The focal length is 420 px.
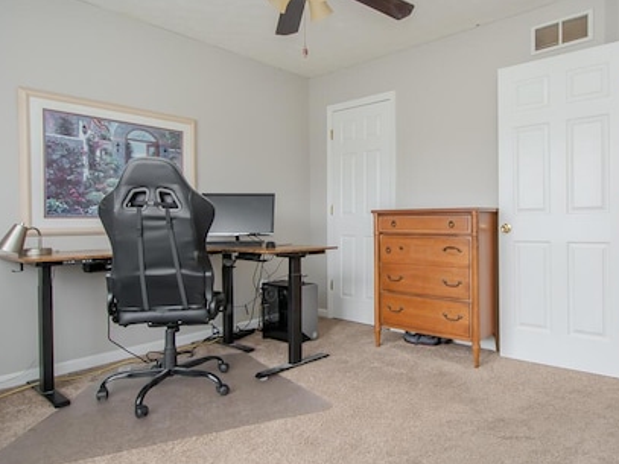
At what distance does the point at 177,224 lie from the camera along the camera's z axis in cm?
233

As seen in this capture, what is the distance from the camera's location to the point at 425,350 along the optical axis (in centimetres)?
311

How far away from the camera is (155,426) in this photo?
2.20m

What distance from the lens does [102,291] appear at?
3.22 metres

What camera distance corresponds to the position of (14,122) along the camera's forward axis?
113 inches

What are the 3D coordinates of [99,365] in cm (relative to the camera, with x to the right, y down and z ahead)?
(-142, 92, 318)

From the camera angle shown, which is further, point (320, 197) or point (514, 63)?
point (320, 197)

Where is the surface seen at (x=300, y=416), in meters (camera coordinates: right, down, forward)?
(-0.03, 0.93, 2.17)

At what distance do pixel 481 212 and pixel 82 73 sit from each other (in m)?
2.90

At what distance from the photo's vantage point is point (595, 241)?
242 cm

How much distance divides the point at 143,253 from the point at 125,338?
128 cm

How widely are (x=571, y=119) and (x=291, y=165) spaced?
2.67 metres

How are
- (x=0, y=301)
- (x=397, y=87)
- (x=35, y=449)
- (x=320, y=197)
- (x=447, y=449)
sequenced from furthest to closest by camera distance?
(x=320, y=197)
(x=397, y=87)
(x=0, y=301)
(x=35, y=449)
(x=447, y=449)

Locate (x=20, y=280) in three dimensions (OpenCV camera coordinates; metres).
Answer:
(-1.76, 0.30, 2.91)

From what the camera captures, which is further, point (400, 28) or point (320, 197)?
point (320, 197)

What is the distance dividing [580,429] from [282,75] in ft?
12.6

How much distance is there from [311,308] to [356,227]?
97 centimetres

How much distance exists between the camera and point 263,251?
2834 mm

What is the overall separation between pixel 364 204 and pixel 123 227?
7.46 feet

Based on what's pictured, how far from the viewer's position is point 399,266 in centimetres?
312

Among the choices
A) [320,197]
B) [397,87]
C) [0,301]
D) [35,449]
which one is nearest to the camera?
[35,449]

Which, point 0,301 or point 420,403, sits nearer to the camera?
point 420,403

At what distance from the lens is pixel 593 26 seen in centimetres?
252
